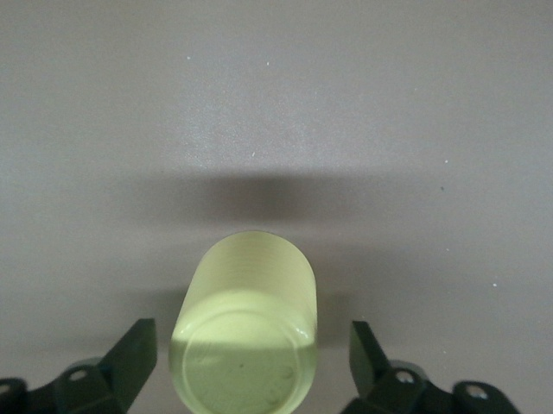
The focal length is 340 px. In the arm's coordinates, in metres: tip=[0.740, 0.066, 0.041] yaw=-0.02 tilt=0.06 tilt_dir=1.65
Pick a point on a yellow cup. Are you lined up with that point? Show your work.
Yellow cup: at (245, 324)
Where the gripper would land: (256, 329)
Gap right in the picture ≈ -0.001 m
Gap up in the picture ≈ 0.019 m
Picture right, in the arm's axes = (cos(yaw), sin(yaw)) = (cos(-0.02), sin(-0.02)) = (1.000, -0.020)
Picture up, in the arm's axes = (-sin(yaw), cos(yaw)) = (0.020, 1.000)
Move = gap right * picture right + gap up * picture up = -0.001 * (1.000, -0.020) + 0.019 * (0.020, 1.000) = (-0.001, 0.019) m
New position = tip + move = (0.740, 0.066) + (-0.001, 0.019) = (0.739, 0.085) m
Length of the move = sqrt((-0.001)^2 + 0.019^2) = 0.019 m
Lined up (within 0.02 m)? 0.019 < 0.02, so yes
